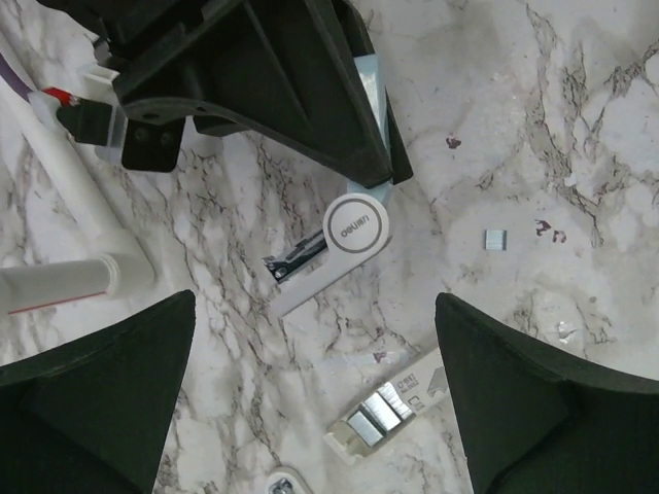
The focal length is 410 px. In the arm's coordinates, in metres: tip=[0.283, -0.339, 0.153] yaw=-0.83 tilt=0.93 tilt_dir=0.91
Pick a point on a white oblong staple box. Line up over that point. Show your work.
White oblong staple box: at (417, 388)
Going straight down, the gripper lands at: (368, 286)
Error right in the image: about 0.034 m
Error up in the image: about -0.064 m
Image right, in the arm's axes = (cos(yaw), sin(yaw)) = (cos(-0.83), sin(-0.83)) = (0.675, -0.738)
Image up, in the arm's axes = (-sin(yaw), cos(yaw)) = (0.738, 0.675)
Move = error right * image right + error up * image up = 0.034 * (0.675, -0.738) + (-0.064) * (0.738, 0.675) = (-0.024, -0.068) m
New position = tip + move = (0.283, -0.339) + (-0.024, -0.068) = (0.259, -0.407) m
Length of the move = sqrt((-0.024)^2 + (-0.068)^2) = 0.072 m
Lined up to begin with (within 0.02 m)? 0.072 >= 0.02, so no
